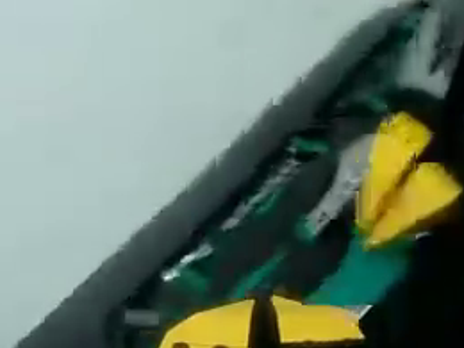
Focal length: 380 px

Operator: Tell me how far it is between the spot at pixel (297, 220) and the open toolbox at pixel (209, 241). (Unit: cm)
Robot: 9.8
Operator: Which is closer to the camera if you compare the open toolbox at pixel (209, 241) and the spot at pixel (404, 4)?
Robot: open toolbox at pixel (209, 241)
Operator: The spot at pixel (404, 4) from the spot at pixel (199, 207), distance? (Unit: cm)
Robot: 76.5
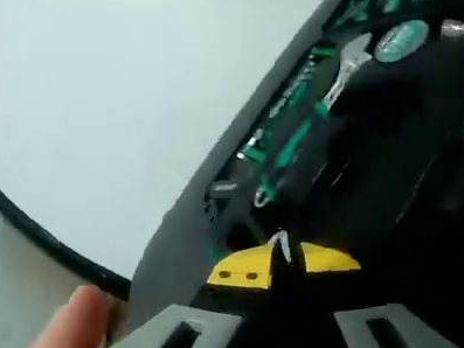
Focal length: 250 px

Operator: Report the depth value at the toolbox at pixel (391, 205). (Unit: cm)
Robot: 10.3
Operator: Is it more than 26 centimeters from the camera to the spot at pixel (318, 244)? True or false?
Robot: False.
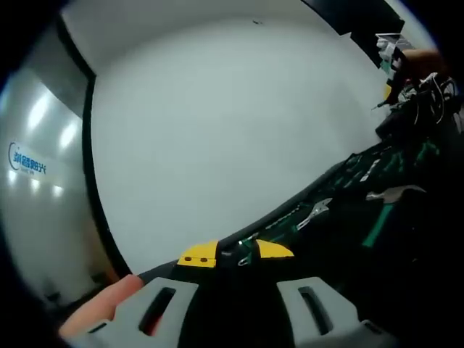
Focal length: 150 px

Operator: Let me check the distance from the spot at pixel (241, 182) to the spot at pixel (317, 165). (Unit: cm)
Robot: 41.0
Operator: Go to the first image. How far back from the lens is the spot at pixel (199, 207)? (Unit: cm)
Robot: 47.1
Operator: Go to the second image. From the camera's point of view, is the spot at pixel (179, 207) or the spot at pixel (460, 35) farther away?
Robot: spot at pixel (179, 207)
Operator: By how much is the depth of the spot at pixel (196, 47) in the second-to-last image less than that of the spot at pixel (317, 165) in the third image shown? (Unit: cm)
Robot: 18.4
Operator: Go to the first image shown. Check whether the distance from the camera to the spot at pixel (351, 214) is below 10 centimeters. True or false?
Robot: False.
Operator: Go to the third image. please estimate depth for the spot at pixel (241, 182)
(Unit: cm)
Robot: 64.8
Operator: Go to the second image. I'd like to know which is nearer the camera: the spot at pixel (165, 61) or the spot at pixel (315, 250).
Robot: spot at pixel (315, 250)
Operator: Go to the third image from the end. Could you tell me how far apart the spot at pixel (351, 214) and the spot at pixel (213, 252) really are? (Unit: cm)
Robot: 13.0
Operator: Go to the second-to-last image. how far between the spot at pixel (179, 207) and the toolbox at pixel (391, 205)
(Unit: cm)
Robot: 52.2
